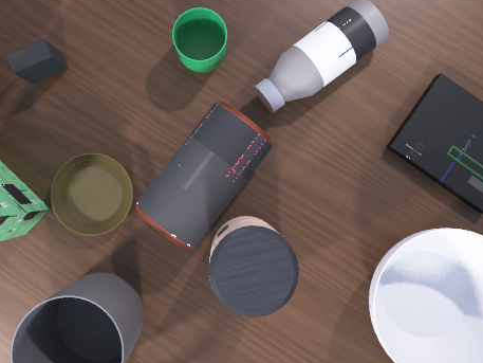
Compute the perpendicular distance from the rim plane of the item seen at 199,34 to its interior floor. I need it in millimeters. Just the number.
48
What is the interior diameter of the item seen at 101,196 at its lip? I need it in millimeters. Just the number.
74
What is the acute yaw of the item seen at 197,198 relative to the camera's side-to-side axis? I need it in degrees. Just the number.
52
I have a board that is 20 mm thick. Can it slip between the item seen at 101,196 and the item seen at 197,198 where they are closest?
No.
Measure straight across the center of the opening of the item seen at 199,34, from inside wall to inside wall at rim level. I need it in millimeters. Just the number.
46
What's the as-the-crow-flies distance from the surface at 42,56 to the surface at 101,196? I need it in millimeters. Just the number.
139
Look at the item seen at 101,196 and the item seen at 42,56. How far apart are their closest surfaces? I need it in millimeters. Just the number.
84
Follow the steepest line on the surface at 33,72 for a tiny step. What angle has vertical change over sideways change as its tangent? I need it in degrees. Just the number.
90
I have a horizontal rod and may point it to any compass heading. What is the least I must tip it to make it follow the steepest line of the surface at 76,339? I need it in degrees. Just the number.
0
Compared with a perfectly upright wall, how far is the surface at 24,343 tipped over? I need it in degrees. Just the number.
0
